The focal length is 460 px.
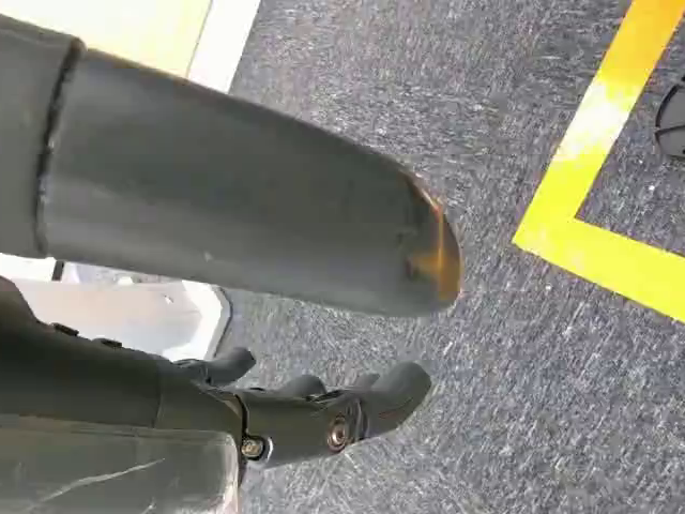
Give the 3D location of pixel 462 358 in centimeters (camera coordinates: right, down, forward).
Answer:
(17.3, 14.7, 69.0)

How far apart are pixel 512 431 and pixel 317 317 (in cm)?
42.7

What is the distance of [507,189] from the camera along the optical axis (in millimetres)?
700

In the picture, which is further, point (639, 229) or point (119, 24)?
point (119, 24)

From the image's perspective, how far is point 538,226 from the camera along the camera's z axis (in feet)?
2.138

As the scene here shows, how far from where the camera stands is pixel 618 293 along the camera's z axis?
56.8 centimetres

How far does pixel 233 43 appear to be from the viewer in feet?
4.786

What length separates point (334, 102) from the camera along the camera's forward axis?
104.6 cm

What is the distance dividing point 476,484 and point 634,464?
19.4 centimetres

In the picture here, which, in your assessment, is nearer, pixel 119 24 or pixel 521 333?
pixel 521 333

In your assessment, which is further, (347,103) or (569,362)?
(347,103)

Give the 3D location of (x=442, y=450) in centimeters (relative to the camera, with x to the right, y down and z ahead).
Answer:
(14.4, 28.1, 68.3)

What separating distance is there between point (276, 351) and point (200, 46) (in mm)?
1045

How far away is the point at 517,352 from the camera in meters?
0.637

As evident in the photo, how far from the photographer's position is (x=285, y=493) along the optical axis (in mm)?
894

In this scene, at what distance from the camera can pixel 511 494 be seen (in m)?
0.603

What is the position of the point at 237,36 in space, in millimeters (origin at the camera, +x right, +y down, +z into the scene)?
(-337, -702, 1451)

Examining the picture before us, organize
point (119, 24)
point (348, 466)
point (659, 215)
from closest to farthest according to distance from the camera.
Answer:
1. point (659, 215)
2. point (348, 466)
3. point (119, 24)

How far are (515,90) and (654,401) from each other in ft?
1.514

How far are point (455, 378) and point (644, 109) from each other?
0.421m

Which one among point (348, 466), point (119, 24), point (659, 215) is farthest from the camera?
point (119, 24)

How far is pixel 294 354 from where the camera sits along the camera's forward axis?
3.123 feet

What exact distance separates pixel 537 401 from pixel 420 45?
2.157 ft
